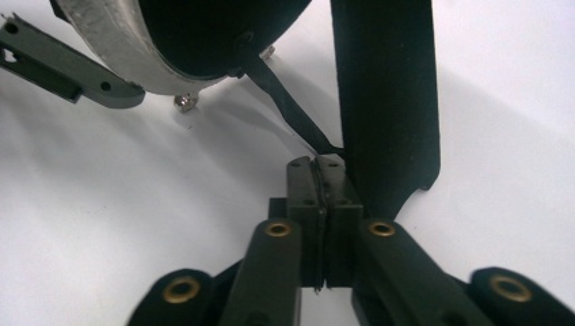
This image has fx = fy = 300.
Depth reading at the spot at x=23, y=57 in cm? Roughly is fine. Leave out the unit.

9

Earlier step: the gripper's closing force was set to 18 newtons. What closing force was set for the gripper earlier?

18 newtons

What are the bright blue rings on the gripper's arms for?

The rings on the gripper's arms are gold-coloured, not bright blue, and the photo doesn't show what they're for.

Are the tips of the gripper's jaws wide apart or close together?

The tips of the jaws are close together.

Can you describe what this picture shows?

A dark gripper points towards a thin black strip beside a wide black panel, with a rounded black and silver object behind them on a white background.

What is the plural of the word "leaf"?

The plural of "leaf" is "leaves".

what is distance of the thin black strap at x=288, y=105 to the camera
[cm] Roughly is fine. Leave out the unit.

15

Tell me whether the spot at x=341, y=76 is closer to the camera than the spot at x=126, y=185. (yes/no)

Yes

